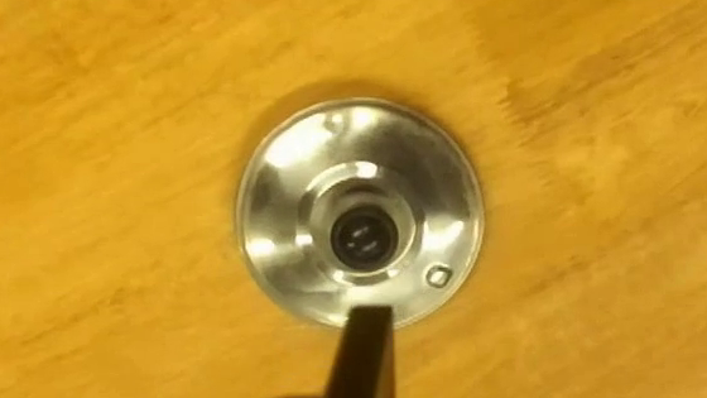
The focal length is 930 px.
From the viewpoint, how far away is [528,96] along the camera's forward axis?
0.351 meters

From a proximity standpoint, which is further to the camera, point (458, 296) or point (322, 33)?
point (458, 296)

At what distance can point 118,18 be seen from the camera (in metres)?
0.346

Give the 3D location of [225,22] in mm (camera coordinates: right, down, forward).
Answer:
(-45, -63, 345)

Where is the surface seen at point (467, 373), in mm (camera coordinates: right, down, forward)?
(48, 73, 384)

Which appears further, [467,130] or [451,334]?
[451,334]

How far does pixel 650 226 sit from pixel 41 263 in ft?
0.785

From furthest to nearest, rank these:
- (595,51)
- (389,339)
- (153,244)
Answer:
(153,244) → (595,51) → (389,339)

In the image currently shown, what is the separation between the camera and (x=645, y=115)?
0.352 m

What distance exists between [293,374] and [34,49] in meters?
0.156

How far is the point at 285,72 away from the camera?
35.0 centimetres

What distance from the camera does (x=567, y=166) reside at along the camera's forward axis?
1.175 ft

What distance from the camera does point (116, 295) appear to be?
0.376 meters

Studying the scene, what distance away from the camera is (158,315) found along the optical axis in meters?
0.378

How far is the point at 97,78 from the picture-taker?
1.156ft

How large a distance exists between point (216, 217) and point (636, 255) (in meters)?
0.168

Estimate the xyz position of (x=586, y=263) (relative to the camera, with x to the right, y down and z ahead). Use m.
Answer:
(0.095, 0.026, 0.369)

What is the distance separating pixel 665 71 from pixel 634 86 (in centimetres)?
1.3

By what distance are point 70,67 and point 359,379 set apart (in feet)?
0.832

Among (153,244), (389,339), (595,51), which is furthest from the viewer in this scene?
(153,244)

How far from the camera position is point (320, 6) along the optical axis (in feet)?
1.126

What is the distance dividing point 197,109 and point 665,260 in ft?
0.638

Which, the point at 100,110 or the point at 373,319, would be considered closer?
the point at 373,319
